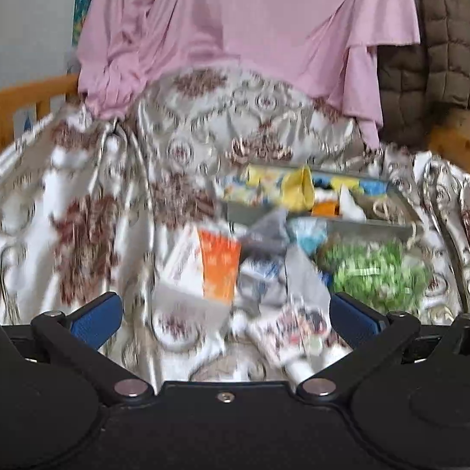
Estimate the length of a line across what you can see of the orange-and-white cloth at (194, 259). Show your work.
True span ≈ 7.4 cm
Endpoints: (171, 253), (236, 272)
Span in pixels = sqrt((236 - 171)^2 + (272 - 253)^2) = 68 px
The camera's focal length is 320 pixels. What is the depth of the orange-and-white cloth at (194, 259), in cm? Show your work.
Depth = focal length * true span / span in pixels = 320 * 7.4 / 68 = 34.8 cm
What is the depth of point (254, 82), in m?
0.845
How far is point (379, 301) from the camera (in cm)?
34.9
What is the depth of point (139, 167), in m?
0.554
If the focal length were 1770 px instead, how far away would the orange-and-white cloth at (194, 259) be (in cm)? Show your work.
Depth = focal length * true span / span in pixels = 1770 * 7.4 / 68 = 192.6 cm
